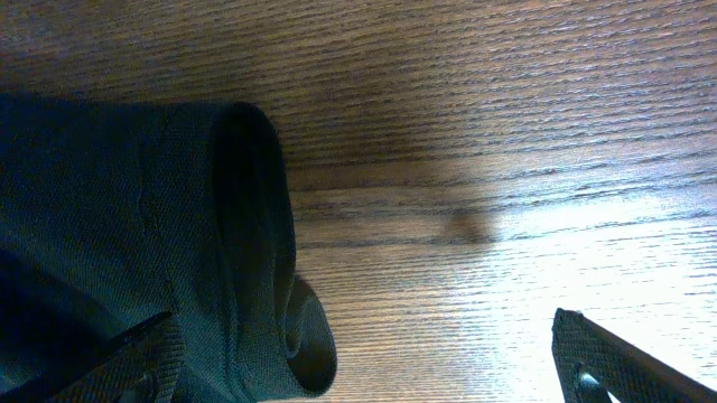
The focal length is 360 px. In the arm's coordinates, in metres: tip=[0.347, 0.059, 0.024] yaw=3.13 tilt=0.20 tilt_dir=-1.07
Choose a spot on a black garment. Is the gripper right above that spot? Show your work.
Black garment: at (148, 222)
Where the gripper would land: (365, 274)
Error right in the picture ≈ -0.055 m
Error up in the picture ≈ 0.028 m
Picture right, in the arm's axes = (cos(yaw), sin(yaw)) = (cos(3.13), sin(3.13)) = (-1.000, 0.012)
Picture up, in the arm's axes = (-sin(yaw), cos(yaw)) = (-0.012, -1.000)
Move = error right × picture right + error up × picture up = -0.055 × (-1.000, 0.012) + 0.028 × (-0.012, -1.000) = (0.055, -0.029) m
Goal = tip + move = (0.347, 0.059) + (0.055, -0.029) = (0.402, 0.030) m
Distance to move = √(0.055² + (-0.029)²) = 0.062 m
Lined up (within 0.02 m)? 0.062 ≥ 0.02, so no
